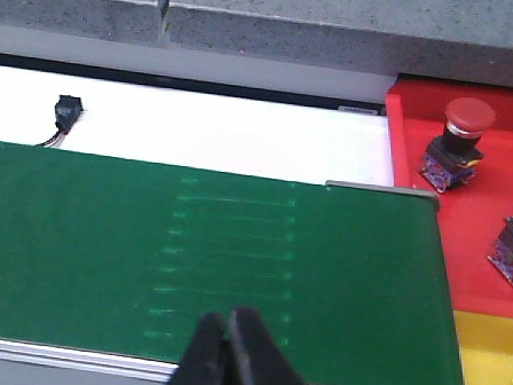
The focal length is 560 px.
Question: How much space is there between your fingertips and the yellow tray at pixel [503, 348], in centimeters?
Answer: 33.6 centimetres

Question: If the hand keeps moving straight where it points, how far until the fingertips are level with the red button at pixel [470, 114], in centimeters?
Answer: 34.1 centimetres

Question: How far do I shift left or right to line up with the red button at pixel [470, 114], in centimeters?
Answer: Right by 18.6 centimetres

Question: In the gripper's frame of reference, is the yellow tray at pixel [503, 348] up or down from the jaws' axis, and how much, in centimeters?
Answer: Down by 15.9 centimetres

